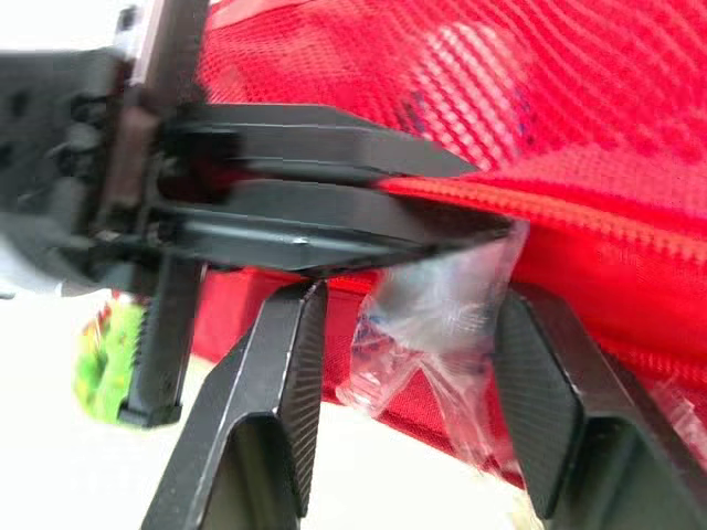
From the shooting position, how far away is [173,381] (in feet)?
0.333

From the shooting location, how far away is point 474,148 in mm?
100

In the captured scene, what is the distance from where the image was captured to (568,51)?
92 millimetres

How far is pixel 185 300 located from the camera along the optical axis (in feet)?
0.323

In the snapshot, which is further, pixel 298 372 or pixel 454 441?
pixel 454 441

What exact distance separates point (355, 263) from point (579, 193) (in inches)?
1.49

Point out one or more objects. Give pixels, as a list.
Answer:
- crinkled clear plastic packet (436,320)

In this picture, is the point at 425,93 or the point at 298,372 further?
the point at 425,93

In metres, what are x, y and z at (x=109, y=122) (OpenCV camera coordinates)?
(-0.046, -0.027, 0.079)

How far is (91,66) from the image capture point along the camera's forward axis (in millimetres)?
77

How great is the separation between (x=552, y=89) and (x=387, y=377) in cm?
7.6

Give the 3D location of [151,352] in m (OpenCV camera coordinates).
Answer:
(-0.046, 0.019, 0.096)

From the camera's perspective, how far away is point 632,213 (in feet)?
0.215

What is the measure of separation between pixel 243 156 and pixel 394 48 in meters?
0.062

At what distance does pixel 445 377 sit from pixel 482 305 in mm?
20

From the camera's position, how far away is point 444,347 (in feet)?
0.314

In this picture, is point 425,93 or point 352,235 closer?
point 352,235

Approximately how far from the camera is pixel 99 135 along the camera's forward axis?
0.253ft
